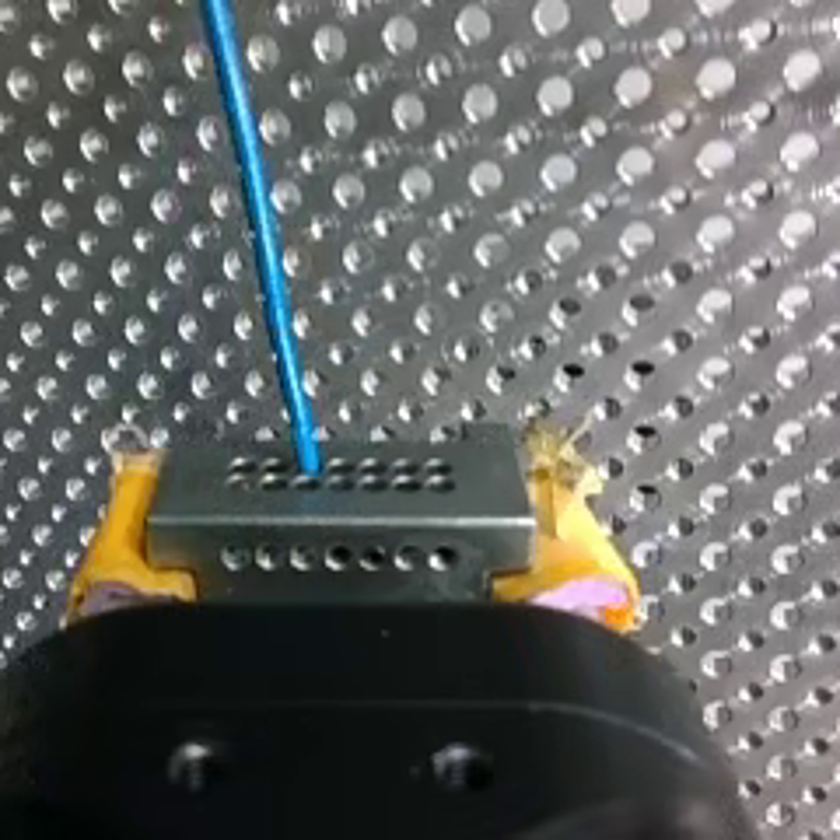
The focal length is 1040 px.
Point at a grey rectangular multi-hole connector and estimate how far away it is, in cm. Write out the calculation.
Location: (393, 530)
Endpoints: (147, 533), (528, 510)
Size in the image = √((528 - 147)² + (533 - 510)²) = 382 px
Actual size ≈ 4.3 cm
Depth = focal length · actual size / size in the image = 1040 · 4.3 / 382 = 11.7 cm
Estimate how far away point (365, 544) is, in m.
0.12
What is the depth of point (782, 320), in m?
0.29
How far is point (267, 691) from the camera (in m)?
0.08
